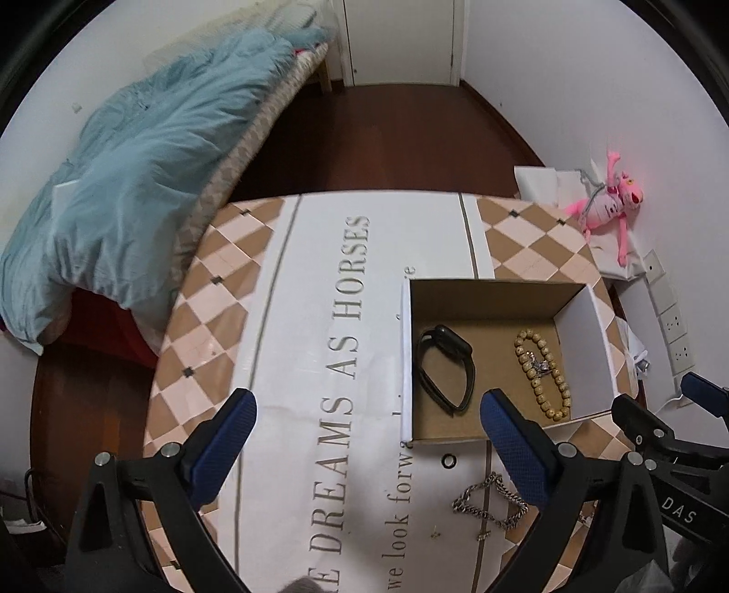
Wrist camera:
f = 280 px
Input: Give the 3D distance separating the spot at (318,92) and the spot at (203,369). I need it in centimeters.
Output: 232.4
Input: Please determine whether the spot at (203,369) is closer to the camera than the spot at (584,342).
Output: No
Input: how far away is the spot at (215,133) from the camera in this shot
I need it in centimeters.
Output: 40.0
Input: which one is more distant the spot at (276,128) or the spot at (231,243)
Output: spot at (276,128)
Input: Say how far the spot at (215,133) is from the spot at (231,243). I need it in centimeters.
Output: 27.6
Input: How far from the spot at (276,128) is the spot at (584,342)? I need it in centimeters.
Output: 184.8
Input: How far into the scene is the spot at (318,92), counting from the camera? I need it in centimeters.
Output: 171.4
Input: Quick one: depth of the spot at (396,112)? I need it in centimeters.
Output: 141.6
